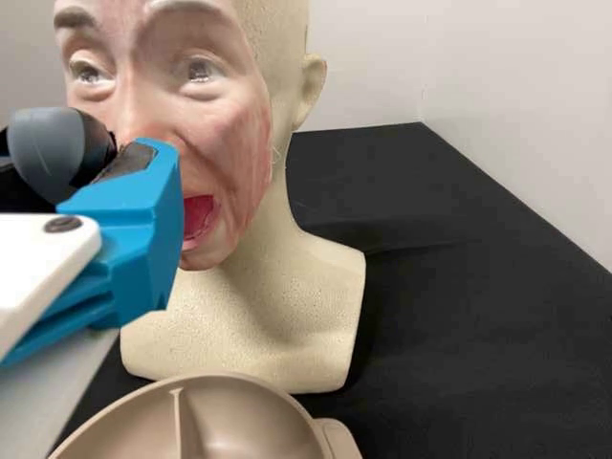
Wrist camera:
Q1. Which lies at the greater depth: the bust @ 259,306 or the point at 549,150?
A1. point at 549,150

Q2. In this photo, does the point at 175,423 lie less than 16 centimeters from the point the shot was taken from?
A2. Nope.

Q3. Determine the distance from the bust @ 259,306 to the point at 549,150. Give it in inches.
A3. 16.1

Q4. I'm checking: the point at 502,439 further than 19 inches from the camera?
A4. Nope.

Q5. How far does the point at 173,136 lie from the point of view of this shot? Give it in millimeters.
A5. 206

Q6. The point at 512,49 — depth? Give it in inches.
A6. 22.4

